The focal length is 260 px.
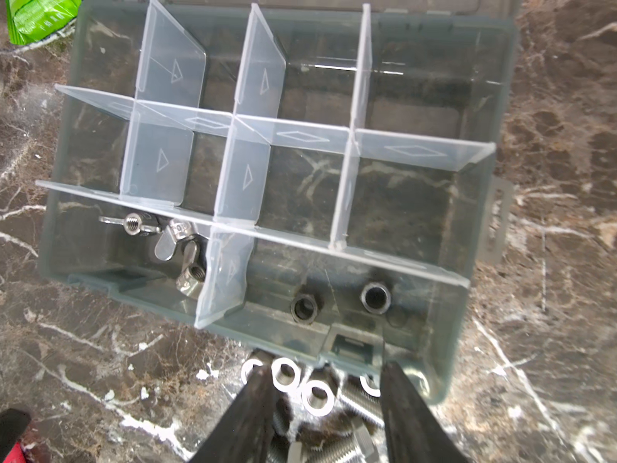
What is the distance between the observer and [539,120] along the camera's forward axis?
0.163 m

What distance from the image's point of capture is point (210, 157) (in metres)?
0.229

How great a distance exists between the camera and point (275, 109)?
206 mm

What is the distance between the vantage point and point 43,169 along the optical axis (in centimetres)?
28.5

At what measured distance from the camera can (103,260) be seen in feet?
0.833

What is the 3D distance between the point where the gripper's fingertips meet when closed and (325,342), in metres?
0.076

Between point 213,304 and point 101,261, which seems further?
point 101,261

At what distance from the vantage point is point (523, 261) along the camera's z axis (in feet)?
0.539

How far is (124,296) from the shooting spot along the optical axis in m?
0.193

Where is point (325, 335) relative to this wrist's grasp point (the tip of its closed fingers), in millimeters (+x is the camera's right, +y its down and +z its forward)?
(7, 21, 94)

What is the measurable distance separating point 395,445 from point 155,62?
23.6cm

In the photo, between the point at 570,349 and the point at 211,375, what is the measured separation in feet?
0.873

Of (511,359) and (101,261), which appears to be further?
(101,261)

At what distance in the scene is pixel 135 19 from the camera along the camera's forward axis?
208mm

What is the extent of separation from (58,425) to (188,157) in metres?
0.279

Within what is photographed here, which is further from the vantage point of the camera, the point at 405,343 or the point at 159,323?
the point at 159,323

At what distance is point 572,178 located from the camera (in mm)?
157

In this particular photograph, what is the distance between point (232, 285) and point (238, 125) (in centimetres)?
10.3

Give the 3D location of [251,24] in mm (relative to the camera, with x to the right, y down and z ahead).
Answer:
(-33, -115, 156)

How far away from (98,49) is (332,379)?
304 millimetres

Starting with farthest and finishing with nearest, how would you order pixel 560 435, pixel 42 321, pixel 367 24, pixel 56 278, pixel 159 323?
pixel 42 321 → pixel 159 323 → pixel 56 278 → pixel 560 435 → pixel 367 24

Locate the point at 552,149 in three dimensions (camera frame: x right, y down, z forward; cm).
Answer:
(16.3, -5.1, 16.0)

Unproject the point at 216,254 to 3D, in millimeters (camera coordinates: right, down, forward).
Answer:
(-57, 13, 168)

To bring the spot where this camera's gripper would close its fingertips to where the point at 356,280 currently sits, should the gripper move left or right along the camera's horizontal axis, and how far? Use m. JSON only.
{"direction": "right", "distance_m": 0.030}

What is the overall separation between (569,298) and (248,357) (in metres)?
0.230

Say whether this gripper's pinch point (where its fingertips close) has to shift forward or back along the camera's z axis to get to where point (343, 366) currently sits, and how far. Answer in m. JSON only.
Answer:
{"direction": "forward", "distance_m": 0.053}

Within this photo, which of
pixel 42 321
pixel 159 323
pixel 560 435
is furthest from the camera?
pixel 42 321
